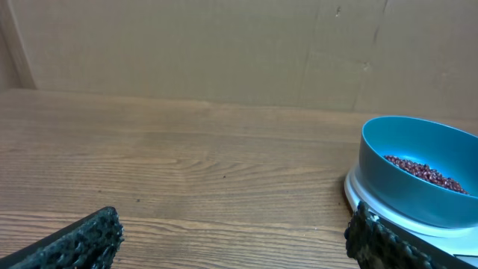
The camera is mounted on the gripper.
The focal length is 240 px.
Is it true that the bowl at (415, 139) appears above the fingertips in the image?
Yes.
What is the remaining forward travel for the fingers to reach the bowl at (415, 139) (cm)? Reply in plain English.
Roughly 24.9 cm ahead of the tips.
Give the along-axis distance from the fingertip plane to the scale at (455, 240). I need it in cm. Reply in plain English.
11.9 cm in the pointing direction.
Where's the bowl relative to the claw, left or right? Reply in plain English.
right
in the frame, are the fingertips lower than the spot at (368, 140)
Yes.
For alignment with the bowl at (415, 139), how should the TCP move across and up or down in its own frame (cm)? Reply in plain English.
Move the gripper 26.2 cm right and 9.1 cm down.
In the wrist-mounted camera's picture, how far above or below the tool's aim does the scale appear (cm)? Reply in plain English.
Looks like 15.1 cm down.
